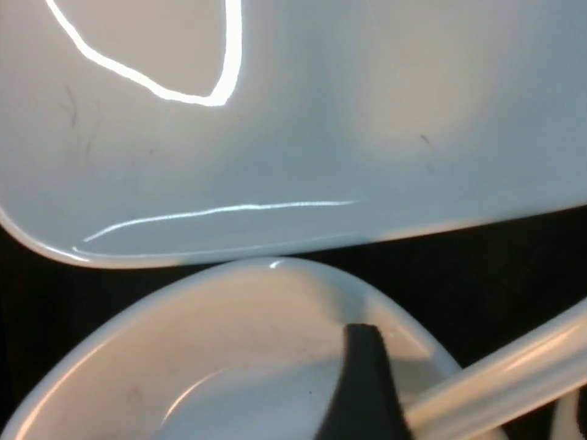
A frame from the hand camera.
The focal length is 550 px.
Operator: what is distance of point [98, 359] to the camera
In mm, please. No need to be exact. Leave out the unit.
Robot: 124
Operator: what is distance of point [75, 165] to the camera
In mm, please. No need to be exact. Leave out the unit.
Robot: 144
Operator: what is distance of point [274, 170] to the camera
In mm, please. No need to be exact. Leave out the unit.
Robot: 142
Operator: what is distance of point [556, 359] to the camera
In mm, please. No need to be exact. Leave out the unit.
Robot: 111
